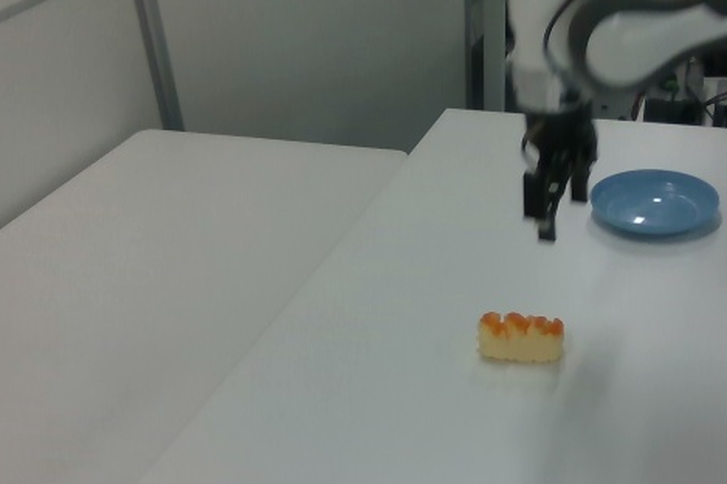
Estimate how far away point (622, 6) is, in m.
0.844
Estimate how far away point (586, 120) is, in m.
1.043
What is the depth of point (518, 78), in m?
1.017
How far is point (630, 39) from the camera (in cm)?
85.0
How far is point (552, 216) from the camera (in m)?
1.092
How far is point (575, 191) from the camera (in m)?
1.173
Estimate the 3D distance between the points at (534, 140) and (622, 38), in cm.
21.9
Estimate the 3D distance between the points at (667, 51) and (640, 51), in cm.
2.4
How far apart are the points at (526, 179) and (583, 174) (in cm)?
12.9
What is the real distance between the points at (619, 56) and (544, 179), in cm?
20.5
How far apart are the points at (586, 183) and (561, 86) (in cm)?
18.8
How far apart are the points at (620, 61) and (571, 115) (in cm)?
16.2
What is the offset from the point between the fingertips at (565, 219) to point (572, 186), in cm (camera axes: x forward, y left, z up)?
1.6, -1.3, 4.3
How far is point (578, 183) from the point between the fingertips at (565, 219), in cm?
4.9
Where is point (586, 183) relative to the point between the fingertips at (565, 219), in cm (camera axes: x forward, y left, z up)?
0.2, -2.7, 4.4
